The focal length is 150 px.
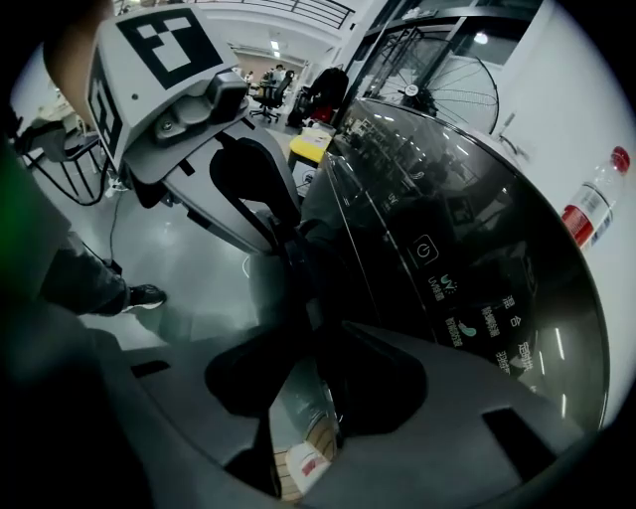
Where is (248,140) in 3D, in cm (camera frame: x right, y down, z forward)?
(-6.2, -9.7, 10.9)

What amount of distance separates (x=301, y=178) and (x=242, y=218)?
878 millimetres

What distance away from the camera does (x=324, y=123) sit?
1333mm

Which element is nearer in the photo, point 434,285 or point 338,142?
point 434,285

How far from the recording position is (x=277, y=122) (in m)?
2.69

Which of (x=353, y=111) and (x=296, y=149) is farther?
(x=296, y=149)

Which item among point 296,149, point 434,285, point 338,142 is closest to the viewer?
point 434,285

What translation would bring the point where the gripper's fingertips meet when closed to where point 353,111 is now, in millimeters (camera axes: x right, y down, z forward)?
(65, -288, 94)

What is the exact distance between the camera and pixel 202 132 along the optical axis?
0.253 feet

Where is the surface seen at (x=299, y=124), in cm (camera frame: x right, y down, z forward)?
(-44.6, -291.1, 290.9)

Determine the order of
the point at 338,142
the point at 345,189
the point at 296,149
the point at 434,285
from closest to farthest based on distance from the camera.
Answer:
1. the point at 434,285
2. the point at 345,189
3. the point at 338,142
4. the point at 296,149

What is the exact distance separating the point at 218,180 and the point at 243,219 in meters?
0.03

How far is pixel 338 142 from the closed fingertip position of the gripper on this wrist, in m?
0.28

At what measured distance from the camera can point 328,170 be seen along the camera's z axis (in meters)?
0.26

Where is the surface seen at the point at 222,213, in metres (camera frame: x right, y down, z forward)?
(-0.066, -0.025, 0.091)

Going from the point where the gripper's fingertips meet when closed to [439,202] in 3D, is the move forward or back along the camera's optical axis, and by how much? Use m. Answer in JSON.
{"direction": "back", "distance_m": 0.022}

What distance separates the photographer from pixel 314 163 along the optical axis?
0.79m

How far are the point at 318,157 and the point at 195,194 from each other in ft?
2.77

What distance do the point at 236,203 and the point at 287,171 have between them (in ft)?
0.23

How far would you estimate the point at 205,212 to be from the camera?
0.08 meters

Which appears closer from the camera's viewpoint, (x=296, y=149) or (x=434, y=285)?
(x=434, y=285)

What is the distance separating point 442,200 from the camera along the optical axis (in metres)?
0.08

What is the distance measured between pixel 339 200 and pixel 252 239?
14.3 centimetres

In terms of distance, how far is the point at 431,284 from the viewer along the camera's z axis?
0.277 ft

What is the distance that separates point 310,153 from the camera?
758 millimetres

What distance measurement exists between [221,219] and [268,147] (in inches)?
3.43

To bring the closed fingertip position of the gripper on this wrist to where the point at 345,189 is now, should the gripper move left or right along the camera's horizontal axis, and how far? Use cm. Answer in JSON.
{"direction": "right", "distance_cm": 4.3}
